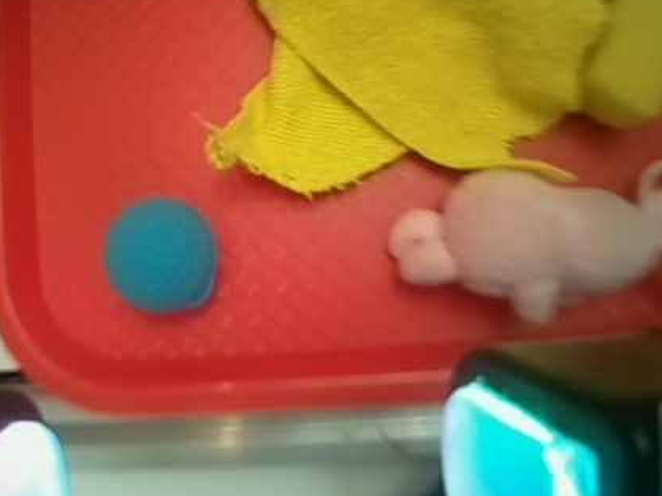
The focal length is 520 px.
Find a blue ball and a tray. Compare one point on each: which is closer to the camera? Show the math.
Blue ball: at (162, 244), depth ≈ 17.2 cm
Tray: at (119, 43), depth ≈ 20.5 cm
Depths: 17.2 < 20.5
Closer to the camera: blue ball
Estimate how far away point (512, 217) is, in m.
0.157
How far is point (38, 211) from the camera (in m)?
0.207
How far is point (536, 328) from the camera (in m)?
0.179
